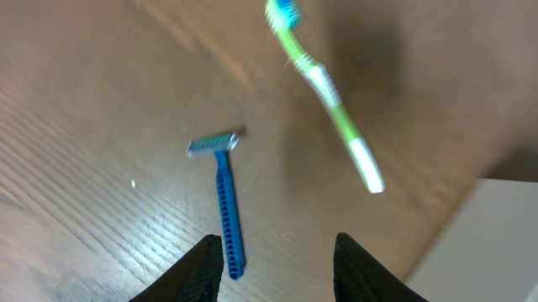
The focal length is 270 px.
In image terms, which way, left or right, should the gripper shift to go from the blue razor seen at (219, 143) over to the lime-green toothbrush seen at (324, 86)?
right
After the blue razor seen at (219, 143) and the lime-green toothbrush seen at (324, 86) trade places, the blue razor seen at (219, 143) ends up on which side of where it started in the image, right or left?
right
